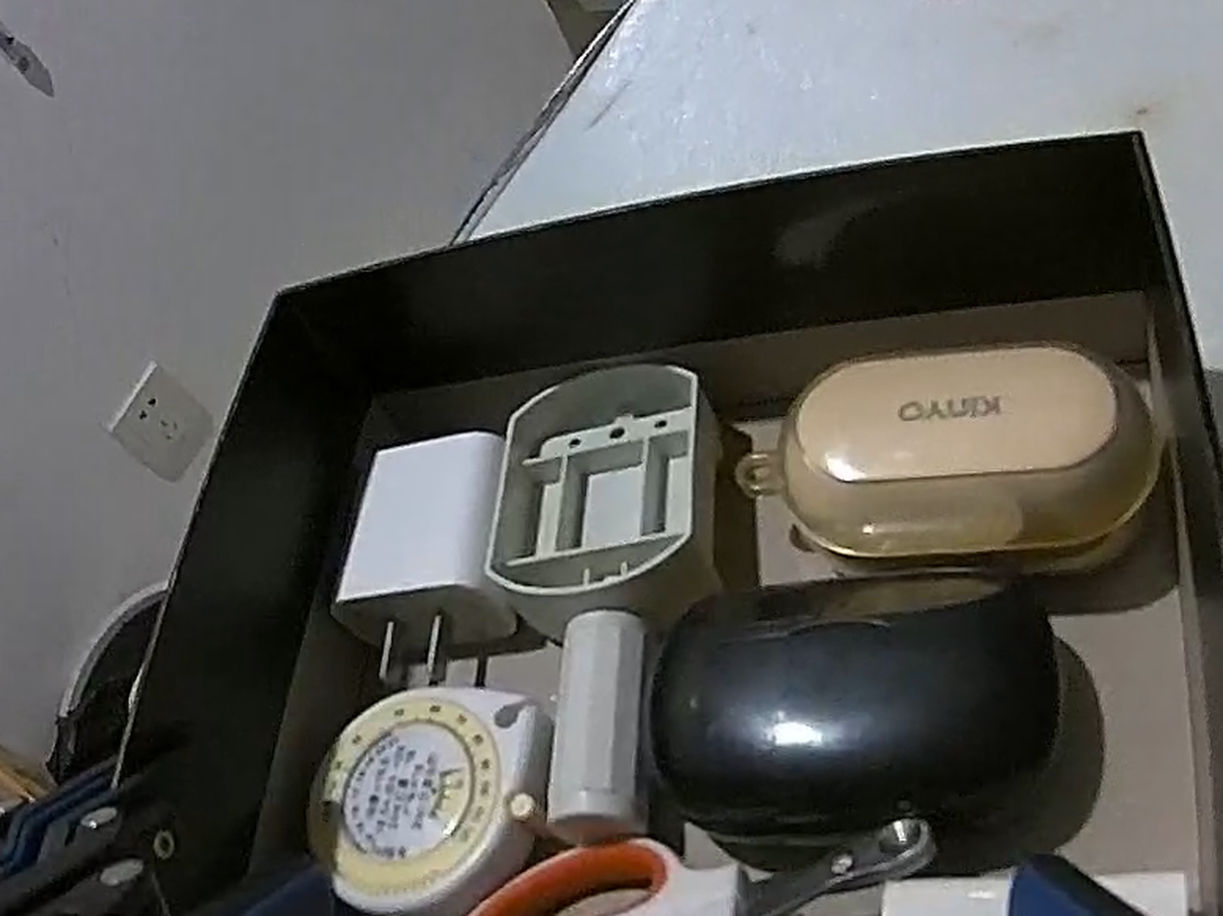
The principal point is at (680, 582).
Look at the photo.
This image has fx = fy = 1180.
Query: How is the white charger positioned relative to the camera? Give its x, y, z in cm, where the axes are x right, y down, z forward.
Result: (-5.8, -1.0, 25.7)
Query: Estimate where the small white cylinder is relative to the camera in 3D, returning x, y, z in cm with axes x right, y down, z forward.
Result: (-1.5, 2.8, 22.5)
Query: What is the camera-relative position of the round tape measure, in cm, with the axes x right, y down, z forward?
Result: (-5.3, 4.4, 23.4)
